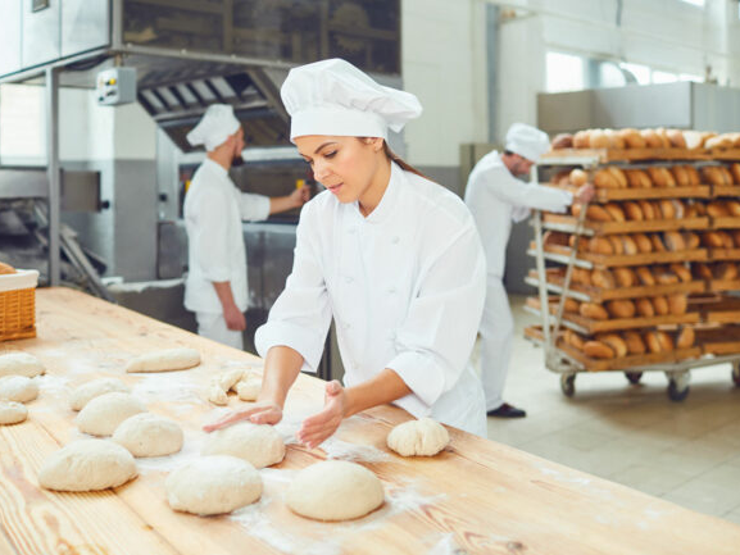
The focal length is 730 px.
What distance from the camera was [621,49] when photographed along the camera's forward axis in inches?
369

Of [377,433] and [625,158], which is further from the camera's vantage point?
[625,158]

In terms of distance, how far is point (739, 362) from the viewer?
15.2ft

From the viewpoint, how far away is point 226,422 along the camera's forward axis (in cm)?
129

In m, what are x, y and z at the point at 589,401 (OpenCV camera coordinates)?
(1.33, 0.75, 4.39)

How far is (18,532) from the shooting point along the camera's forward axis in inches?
37.1

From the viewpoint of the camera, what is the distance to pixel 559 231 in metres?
4.60

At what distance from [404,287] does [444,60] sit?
21.3 ft

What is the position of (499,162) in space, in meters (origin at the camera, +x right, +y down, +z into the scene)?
(0.74, -0.66, 4.17)

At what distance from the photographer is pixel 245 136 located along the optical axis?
3.73 m

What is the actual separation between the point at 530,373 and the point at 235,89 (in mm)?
2883

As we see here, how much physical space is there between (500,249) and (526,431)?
1039 millimetres

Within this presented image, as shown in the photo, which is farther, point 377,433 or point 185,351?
point 185,351

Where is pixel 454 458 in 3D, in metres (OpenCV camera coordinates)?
(0.14, 0.30, 1.20)

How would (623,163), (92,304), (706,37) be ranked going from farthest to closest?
(706,37)
(623,163)
(92,304)

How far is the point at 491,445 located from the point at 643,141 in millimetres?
3384

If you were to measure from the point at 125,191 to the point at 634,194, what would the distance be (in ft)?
15.7

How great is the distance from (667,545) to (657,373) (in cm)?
451

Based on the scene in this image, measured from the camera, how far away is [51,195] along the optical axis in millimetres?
3347

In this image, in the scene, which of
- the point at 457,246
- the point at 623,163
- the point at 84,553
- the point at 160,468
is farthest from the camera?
the point at 623,163

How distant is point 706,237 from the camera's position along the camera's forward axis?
174 inches

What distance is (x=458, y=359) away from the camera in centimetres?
149

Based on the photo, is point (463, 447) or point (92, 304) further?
point (92, 304)
